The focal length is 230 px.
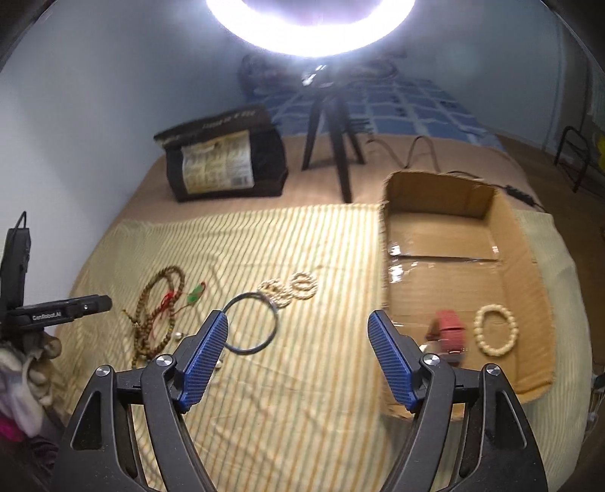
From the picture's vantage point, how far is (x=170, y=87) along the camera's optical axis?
0.543 m

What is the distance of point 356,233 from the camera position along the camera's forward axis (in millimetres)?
290

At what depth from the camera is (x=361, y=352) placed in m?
0.200

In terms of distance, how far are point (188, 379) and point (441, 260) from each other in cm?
26.8

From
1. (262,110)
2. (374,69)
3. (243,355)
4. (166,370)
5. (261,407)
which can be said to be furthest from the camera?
(374,69)

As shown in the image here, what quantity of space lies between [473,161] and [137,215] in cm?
74.4

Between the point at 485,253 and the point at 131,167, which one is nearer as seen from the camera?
the point at 485,253

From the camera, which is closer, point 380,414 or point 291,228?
point 380,414

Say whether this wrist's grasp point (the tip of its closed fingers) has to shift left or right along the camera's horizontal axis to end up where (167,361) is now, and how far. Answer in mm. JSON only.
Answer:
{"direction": "left", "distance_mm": 49}

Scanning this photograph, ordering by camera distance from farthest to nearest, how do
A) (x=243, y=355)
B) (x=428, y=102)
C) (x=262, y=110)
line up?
(x=428, y=102), (x=262, y=110), (x=243, y=355)

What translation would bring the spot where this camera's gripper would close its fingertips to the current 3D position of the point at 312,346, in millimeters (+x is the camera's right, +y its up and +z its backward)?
(13, -55, -84)

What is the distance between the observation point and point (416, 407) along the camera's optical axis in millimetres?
56

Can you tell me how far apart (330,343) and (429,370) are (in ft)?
0.512

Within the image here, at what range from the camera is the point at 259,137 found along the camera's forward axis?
13.12 inches

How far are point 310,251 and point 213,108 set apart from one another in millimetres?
848

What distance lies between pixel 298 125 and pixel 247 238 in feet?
1.395

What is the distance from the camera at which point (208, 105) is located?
0.745 m

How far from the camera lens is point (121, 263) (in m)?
0.341

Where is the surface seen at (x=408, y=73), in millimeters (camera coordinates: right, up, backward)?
(683, 1102, -999)

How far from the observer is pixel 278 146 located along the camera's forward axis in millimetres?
348

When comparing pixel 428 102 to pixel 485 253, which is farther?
pixel 428 102

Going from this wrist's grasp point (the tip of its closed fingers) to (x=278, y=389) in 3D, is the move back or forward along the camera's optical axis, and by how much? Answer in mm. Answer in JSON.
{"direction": "forward", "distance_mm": 62}

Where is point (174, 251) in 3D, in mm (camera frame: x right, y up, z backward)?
(-194, 1, -334)

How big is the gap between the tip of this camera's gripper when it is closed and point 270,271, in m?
0.154

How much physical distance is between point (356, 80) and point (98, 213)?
1080 mm

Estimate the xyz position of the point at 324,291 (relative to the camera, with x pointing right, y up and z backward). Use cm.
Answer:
(2.9, -4.3, -24.9)

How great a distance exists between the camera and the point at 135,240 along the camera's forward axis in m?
0.371
